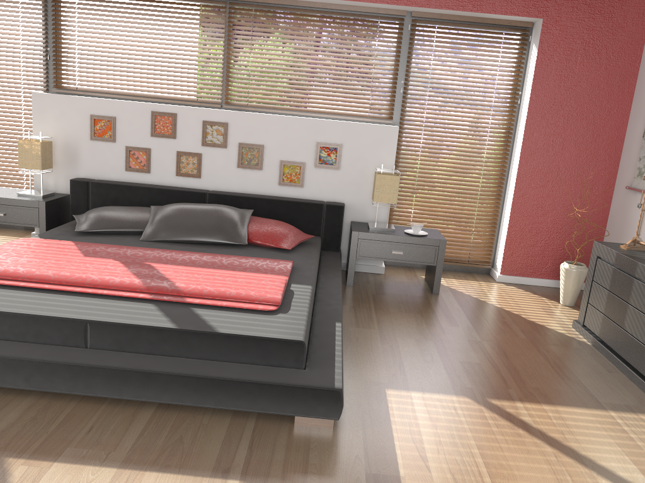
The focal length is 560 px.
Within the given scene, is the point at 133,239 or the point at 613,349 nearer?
the point at 613,349

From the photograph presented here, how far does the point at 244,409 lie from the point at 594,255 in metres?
2.52

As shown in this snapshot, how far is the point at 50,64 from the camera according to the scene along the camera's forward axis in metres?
4.64

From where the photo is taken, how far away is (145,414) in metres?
2.24

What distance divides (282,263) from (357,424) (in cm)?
125

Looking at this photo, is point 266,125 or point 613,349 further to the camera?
point 266,125

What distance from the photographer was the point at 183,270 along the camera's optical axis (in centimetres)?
299

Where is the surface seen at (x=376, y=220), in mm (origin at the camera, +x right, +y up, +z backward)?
(443, 171, -4537)

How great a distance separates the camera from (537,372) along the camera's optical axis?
9.80 ft

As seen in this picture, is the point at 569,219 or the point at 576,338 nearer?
the point at 576,338

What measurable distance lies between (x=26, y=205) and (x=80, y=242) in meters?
1.06

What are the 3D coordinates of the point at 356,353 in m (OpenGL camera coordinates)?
(0.18, -0.61, -3.01)

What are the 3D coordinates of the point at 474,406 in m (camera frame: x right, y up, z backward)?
(0.70, -0.76, -2.56)

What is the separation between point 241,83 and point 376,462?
3470mm

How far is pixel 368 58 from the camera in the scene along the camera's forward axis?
4.53 meters

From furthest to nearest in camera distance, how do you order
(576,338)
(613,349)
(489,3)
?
(489,3), (576,338), (613,349)

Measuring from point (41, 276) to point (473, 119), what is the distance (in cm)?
348

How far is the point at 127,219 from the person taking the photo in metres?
3.86

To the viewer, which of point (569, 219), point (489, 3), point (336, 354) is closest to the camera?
point (336, 354)

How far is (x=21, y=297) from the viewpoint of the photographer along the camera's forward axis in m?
2.53

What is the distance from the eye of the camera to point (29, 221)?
4.17m

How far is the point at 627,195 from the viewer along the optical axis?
4321 millimetres

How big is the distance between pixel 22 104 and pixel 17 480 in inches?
150
